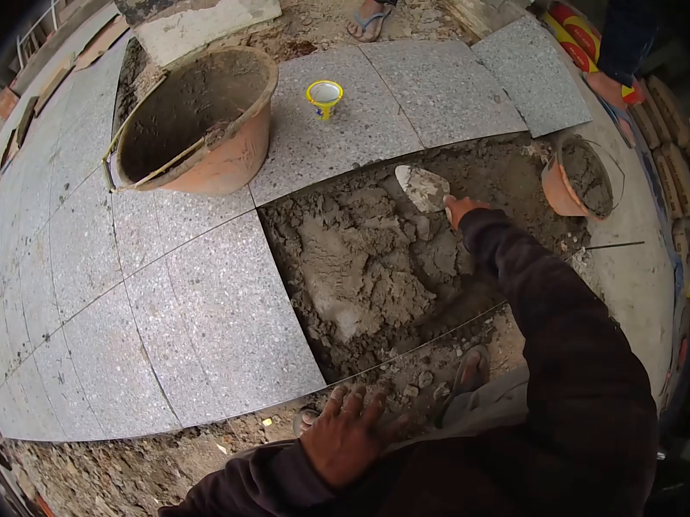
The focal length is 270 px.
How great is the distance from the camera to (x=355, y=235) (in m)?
0.511

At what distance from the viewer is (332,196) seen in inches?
22.20

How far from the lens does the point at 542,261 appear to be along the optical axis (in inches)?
10.71

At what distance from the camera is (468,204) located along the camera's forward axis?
428mm

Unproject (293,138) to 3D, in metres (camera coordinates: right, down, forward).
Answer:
(-0.114, -0.271, 0.547)

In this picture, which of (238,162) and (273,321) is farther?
(273,321)

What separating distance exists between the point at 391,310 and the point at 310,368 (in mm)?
202

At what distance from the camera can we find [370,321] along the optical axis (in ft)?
1.734

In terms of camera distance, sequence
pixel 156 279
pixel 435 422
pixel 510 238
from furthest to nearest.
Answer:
1. pixel 435 422
2. pixel 156 279
3. pixel 510 238

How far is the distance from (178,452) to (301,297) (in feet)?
2.087

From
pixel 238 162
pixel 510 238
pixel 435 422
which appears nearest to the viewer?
pixel 510 238

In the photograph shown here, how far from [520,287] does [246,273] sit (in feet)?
1.587

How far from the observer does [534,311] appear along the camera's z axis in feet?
0.866

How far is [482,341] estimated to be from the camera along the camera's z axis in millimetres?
590

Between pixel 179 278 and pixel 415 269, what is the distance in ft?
1.665

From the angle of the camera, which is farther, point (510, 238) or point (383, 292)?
point (383, 292)

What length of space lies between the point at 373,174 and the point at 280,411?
58.1cm

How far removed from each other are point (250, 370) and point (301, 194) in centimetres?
39.1

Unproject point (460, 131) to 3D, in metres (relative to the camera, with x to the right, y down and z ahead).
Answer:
(0.288, -0.326, 0.573)

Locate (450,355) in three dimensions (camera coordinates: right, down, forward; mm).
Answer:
(256, 231, 577)

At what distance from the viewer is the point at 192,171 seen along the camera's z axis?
14.17 inches

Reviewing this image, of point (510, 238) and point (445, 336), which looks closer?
point (510, 238)

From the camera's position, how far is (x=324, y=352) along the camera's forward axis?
0.550 m
